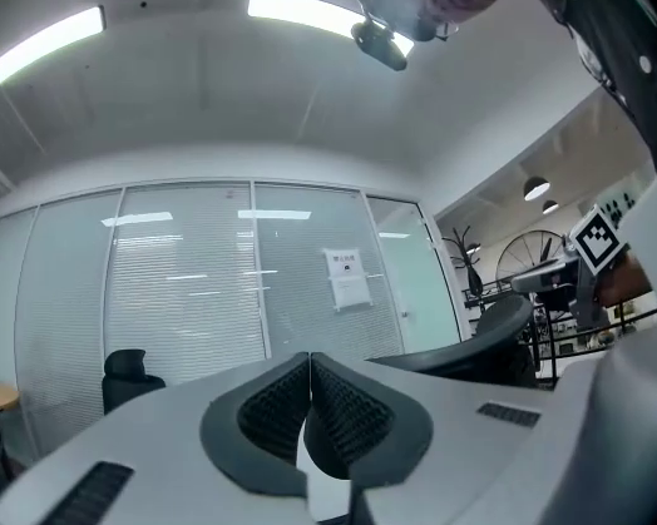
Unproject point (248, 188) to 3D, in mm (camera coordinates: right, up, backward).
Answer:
(-617, 583, -1340)

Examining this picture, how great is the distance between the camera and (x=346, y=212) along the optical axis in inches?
65.05

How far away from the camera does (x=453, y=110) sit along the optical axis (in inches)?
66.87

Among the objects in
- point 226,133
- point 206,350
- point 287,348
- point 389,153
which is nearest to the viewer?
point 206,350

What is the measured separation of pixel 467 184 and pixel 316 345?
7.195 feet

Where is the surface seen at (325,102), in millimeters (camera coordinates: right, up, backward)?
(-4, 1728, -1667)

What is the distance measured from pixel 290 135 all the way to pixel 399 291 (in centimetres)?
186.2

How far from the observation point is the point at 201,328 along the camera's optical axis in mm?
924

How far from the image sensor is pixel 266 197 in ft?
4.520

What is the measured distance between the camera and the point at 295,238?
53.87 inches

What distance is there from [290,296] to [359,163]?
161.5cm

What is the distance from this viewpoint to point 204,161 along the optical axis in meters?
1.241

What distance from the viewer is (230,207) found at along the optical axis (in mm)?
1234

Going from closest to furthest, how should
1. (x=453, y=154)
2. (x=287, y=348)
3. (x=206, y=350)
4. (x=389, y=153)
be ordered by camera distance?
1. (x=206, y=350)
2. (x=287, y=348)
3. (x=453, y=154)
4. (x=389, y=153)

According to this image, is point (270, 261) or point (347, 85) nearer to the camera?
point (270, 261)

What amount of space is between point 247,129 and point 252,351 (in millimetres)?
1929

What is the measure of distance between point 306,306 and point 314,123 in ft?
6.406

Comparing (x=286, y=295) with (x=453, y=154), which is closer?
(x=286, y=295)

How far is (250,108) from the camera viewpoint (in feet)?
4.945

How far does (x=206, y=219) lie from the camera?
44.55 inches

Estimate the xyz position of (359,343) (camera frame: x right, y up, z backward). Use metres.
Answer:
(0.227, -0.591, -1.308)

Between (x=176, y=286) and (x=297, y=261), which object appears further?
(x=297, y=261)

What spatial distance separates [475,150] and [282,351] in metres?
2.630
